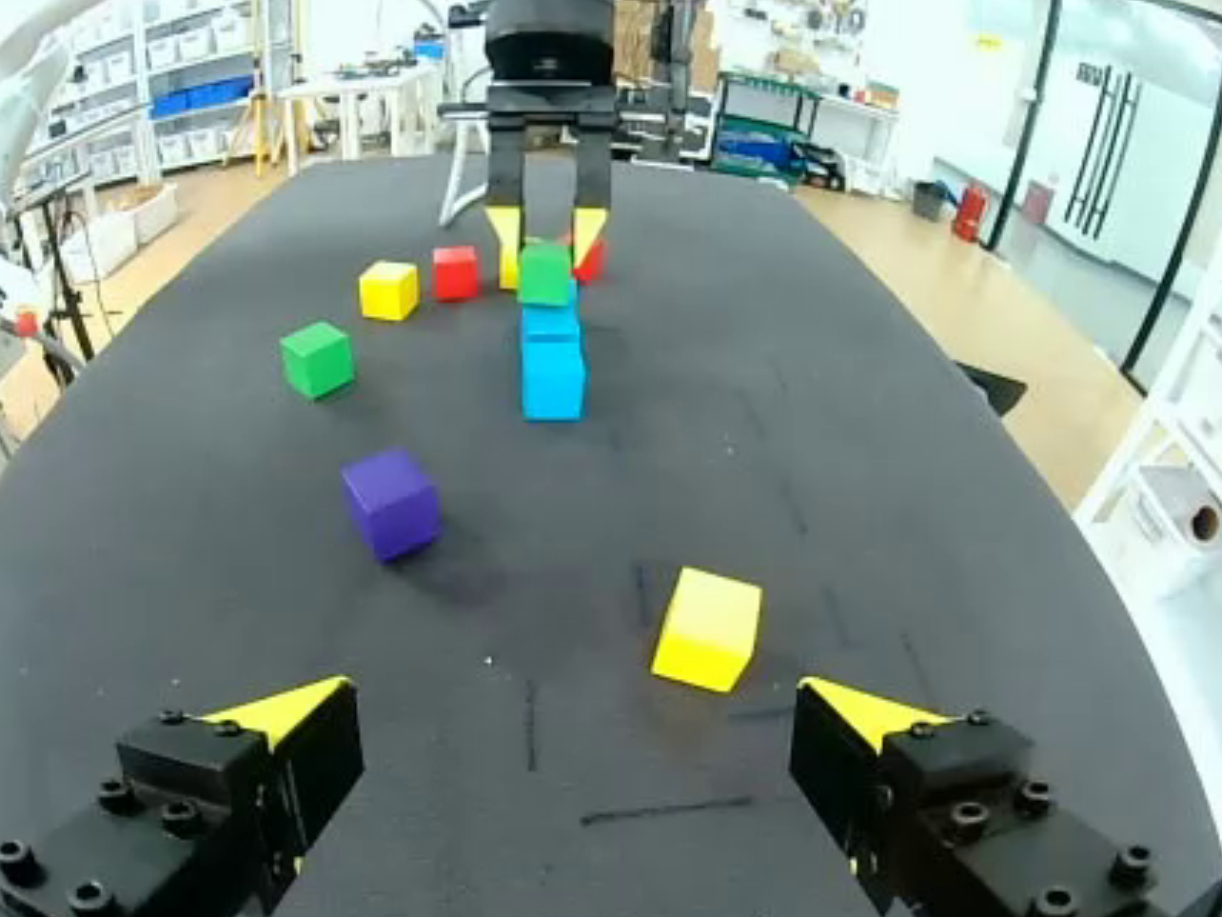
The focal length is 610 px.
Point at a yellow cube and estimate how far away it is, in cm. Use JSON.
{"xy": [709, 627], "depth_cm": 19.4}
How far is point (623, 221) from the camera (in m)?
0.565
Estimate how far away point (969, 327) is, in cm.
236.7
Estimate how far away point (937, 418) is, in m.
0.366
